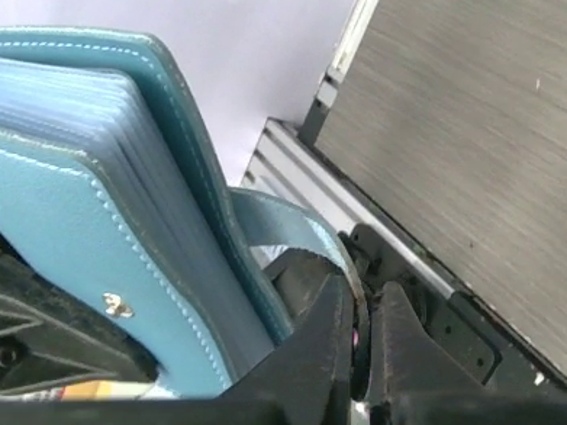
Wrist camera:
distance from camera to the point at x=197, y=213? A rough figure will do. 13 centimeters
Would you say the point at x=443, y=36 lies more than 30 centimeters from where the camera is? (yes/no) yes
For this photo, is the point at x=551, y=79 or the point at x=400, y=209 closer to the camera? the point at x=551, y=79
camera to the point at x=531, y=258 longer than camera to the point at x=266, y=180? (yes/no) no
Tell me the distance from the camera to the point at x=421, y=229. A rough figure will do. 55 centimeters
In three-dimensional space, how far apart are the point at x=531, y=258 and the point at x=443, y=36? A rough figure will do. 22 centimeters
